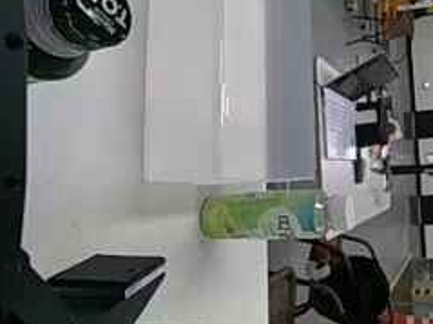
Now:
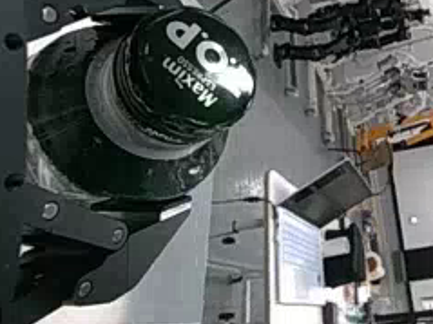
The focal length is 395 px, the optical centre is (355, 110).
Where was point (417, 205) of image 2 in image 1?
[432, 71]
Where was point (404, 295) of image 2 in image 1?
[412, 150]
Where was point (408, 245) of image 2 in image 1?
[420, 107]
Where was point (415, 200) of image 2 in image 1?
[431, 66]
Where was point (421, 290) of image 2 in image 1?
[427, 146]
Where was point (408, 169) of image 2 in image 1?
[427, 36]
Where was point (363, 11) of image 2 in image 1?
out of view
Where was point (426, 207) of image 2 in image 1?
out of view
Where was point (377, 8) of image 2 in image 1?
out of view
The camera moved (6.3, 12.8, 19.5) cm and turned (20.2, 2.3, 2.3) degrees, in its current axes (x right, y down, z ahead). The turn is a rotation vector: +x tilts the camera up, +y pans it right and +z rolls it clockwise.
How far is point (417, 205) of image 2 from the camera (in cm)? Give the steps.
Match in image 1: (432, 71)
Lens distortion: small
Without the rotation = (432, 71) rotated by (-20.2, -2.3, -2.3) degrees = (419, 209)
Disparity in y = 209 - 205 = 4 px, too small to triangulate
Depth by eye ~ 770.7 cm
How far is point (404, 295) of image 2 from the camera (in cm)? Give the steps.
Match in image 1: (412, 150)
Lens distortion: small
Without the rotation = (412, 150) rotated by (-20.2, -2.3, -2.3) degrees = (406, 299)
Disparity in y = 299 - 295 = 4 px, too small to triangulate
Depth by eye ~ 721.2 cm
